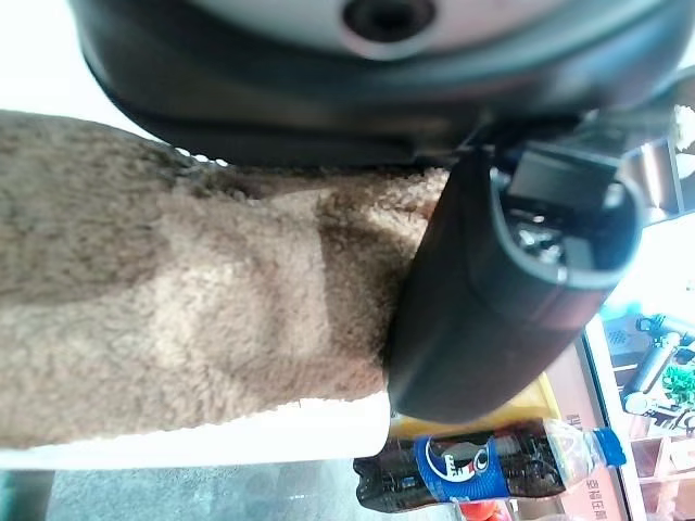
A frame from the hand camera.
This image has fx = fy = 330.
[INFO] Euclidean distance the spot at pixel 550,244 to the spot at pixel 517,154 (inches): 0.8
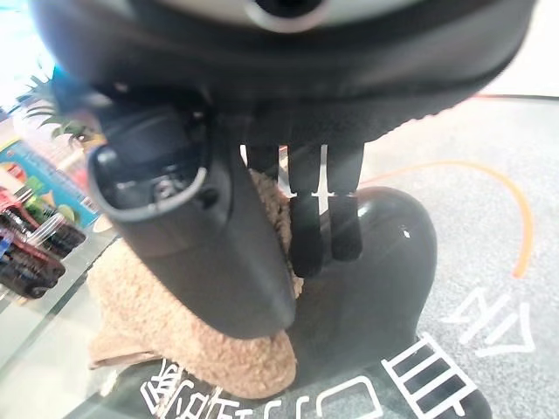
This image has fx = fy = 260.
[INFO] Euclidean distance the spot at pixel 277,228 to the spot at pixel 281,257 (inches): 0.5
